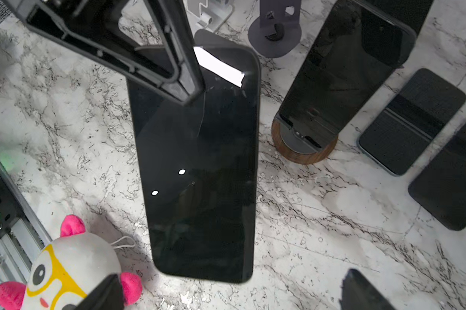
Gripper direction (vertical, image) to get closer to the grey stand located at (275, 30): up.
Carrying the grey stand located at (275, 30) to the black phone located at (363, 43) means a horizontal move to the right in the frame.
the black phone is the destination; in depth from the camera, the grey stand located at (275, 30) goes closer
